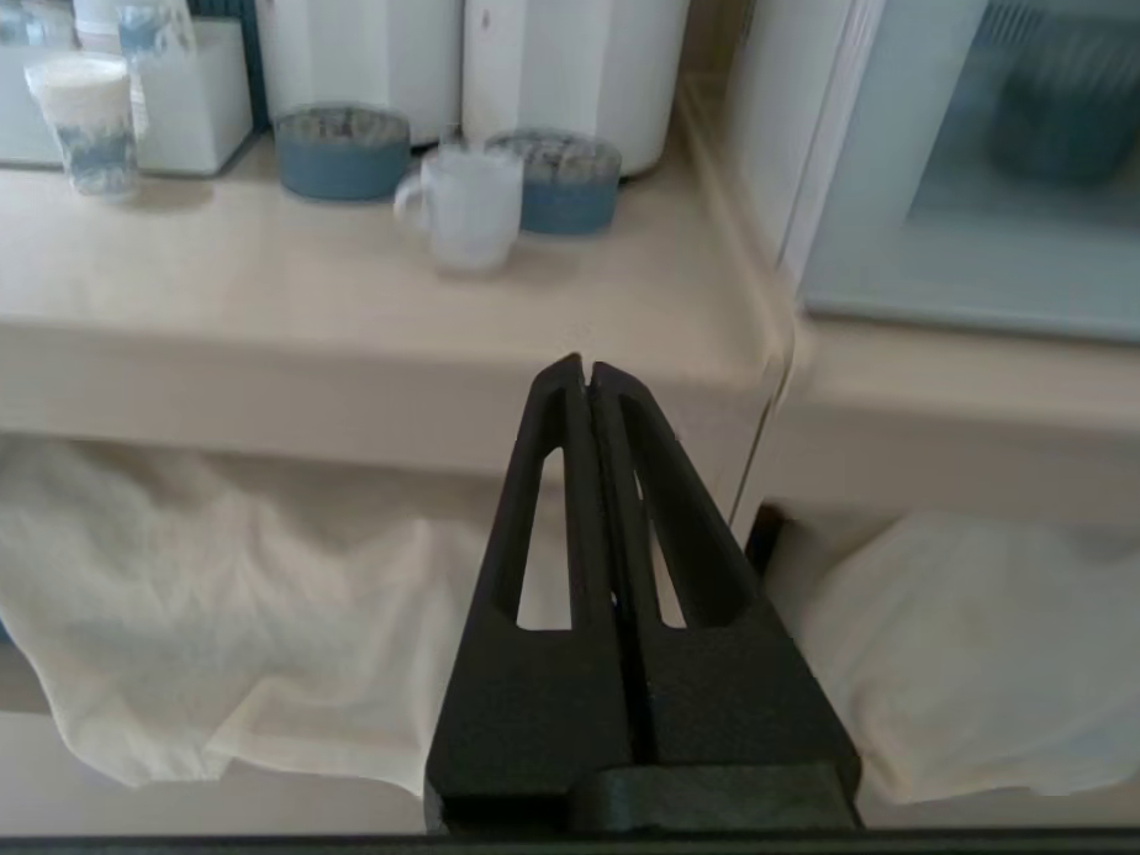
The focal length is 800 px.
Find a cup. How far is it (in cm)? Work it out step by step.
Position in the image: (459, 199)
Opposite edges: (395, 206), (520, 214)
Size in pixels = √((520 - 395)² + (214 - 206)²) = 125 px
Physical size ≈ 8.9 cm
Depth = focal length × physical size / size in pixels = 800 × 8.9 / 125 = 57.0 cm
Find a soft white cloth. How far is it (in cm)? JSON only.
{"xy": [235, 591], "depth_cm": 81.0}
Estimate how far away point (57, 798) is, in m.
0.917
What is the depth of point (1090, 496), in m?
0.561
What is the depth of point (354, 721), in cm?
81.6
